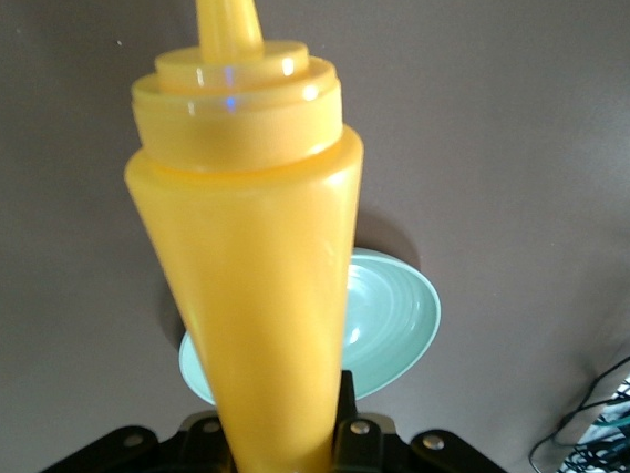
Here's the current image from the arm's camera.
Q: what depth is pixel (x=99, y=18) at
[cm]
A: about 18.3 centimeters
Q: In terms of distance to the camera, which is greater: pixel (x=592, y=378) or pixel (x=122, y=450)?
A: pixel (x=592, y=378)
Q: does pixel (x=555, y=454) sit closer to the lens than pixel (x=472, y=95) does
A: no
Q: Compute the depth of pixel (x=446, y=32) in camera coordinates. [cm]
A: about 21.8 centimeters
